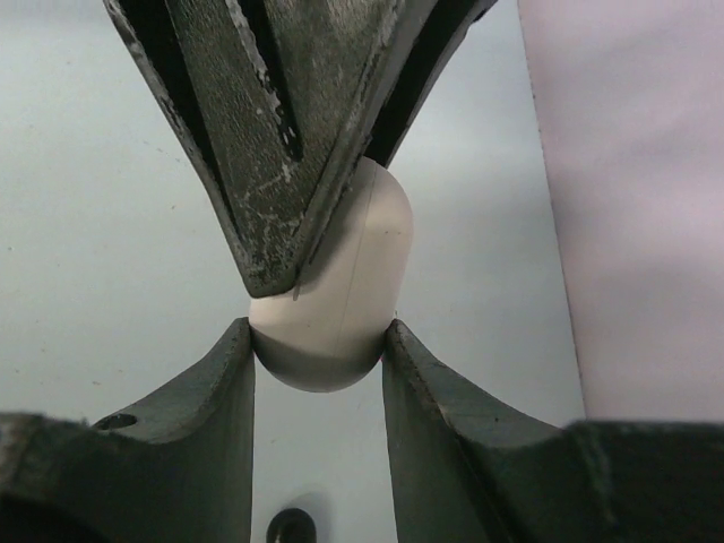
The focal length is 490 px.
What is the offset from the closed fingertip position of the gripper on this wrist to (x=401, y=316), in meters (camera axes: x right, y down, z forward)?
(0.047, 0.024, 0.310)

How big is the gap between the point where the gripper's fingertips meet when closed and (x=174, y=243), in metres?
0.260

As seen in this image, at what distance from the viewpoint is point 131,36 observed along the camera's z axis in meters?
0.091

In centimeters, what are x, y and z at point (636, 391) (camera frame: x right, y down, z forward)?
(27.9, 12.3, 51.7)

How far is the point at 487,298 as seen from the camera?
511 millimetres

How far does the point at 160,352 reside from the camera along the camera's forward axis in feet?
1.154

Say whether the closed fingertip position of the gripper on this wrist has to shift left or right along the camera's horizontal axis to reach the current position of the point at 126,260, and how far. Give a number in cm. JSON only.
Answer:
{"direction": "left", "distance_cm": 16.4}

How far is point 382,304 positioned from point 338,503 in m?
0.331

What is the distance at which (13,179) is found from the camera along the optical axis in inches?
12.59

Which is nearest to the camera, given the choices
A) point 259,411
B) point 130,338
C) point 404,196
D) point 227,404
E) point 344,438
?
point 227,404

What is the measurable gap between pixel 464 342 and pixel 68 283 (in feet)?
1.159

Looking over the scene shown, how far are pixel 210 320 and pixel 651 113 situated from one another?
0.454m

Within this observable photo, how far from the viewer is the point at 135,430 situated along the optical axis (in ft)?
0.212

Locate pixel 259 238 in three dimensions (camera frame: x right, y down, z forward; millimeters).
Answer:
(-24, -8, 113)

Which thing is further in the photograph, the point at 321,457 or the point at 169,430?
the point at 321,457

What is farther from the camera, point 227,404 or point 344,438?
point 344,438

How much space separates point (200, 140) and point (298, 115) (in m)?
0.023

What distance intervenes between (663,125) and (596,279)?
16.5cm

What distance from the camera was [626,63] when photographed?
0.505 metres

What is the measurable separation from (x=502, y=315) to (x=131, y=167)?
1.247 ft

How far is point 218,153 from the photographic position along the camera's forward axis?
0.107 meters

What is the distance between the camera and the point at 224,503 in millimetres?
81

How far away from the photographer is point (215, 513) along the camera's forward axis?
0.245 ft

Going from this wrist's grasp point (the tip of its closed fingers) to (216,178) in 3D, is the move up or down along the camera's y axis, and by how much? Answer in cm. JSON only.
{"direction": "up", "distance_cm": 3.9}

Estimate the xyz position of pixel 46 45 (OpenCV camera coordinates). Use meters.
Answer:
(-0.234, -0.168, 0.342)

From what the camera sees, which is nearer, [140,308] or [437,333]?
[140,308]

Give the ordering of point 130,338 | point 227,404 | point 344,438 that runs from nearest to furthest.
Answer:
point 227,404
point 130,338
point 344,438
